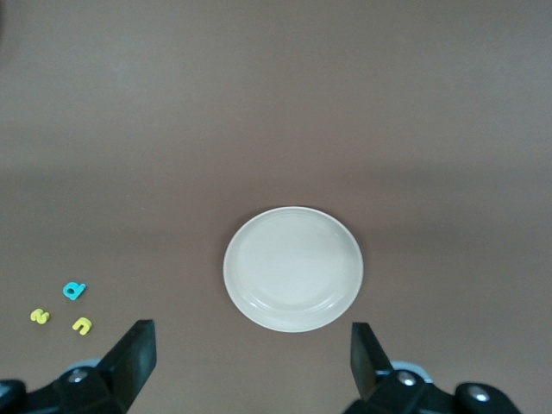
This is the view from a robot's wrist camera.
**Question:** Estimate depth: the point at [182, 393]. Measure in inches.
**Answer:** ~22.7 inches

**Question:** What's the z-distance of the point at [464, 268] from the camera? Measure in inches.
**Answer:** ~19.4 inches

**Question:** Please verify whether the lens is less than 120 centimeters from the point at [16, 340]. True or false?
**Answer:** true

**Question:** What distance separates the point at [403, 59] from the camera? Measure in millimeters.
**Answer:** ~417 millimeters

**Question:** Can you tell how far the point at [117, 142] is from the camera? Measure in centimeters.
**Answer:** ~45.8 centimeters

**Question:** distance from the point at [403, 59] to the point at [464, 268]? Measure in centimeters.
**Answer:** ~31.0 centimeters

